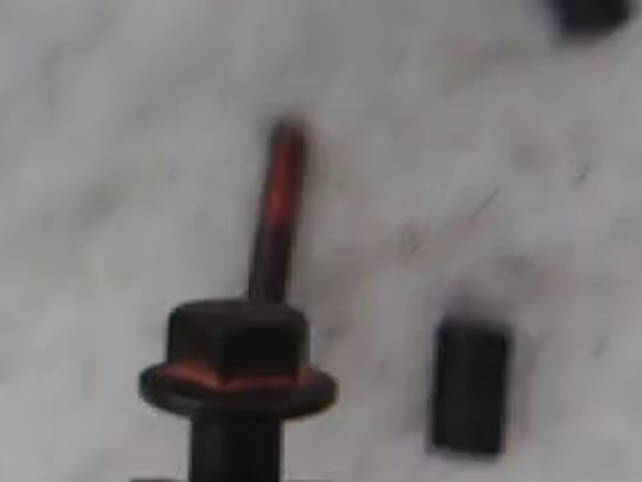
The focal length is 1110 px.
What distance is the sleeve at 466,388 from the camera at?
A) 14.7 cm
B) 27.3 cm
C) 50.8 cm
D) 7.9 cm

B)

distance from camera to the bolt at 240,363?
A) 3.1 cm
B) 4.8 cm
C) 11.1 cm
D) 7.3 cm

C)

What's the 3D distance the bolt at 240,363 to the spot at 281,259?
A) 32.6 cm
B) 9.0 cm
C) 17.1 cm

C)

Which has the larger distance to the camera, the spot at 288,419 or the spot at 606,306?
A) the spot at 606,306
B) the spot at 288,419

A)

